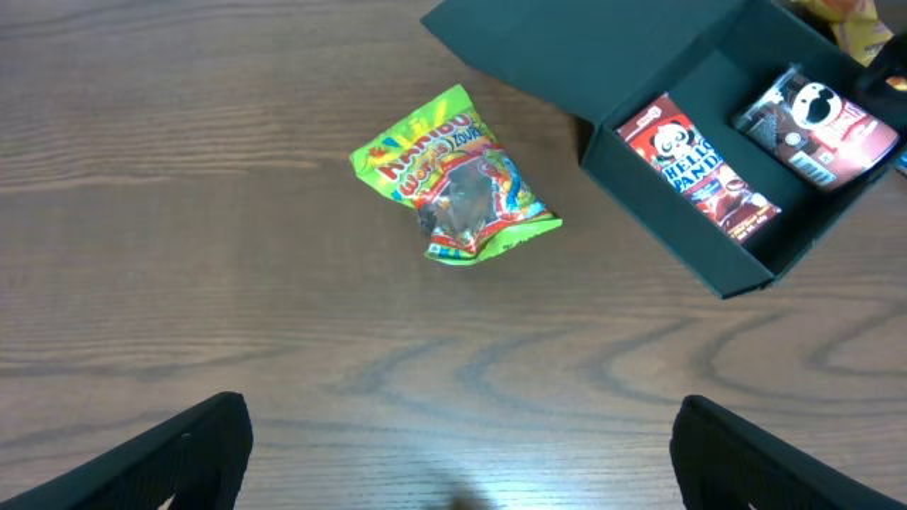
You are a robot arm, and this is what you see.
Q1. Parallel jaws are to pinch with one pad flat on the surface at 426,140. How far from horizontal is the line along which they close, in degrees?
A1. 73

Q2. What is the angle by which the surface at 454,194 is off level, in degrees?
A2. 11

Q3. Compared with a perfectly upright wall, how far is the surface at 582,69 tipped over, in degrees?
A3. 44

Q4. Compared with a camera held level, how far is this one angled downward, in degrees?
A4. 76

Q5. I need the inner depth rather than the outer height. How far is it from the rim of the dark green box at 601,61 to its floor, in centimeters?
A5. 7.9

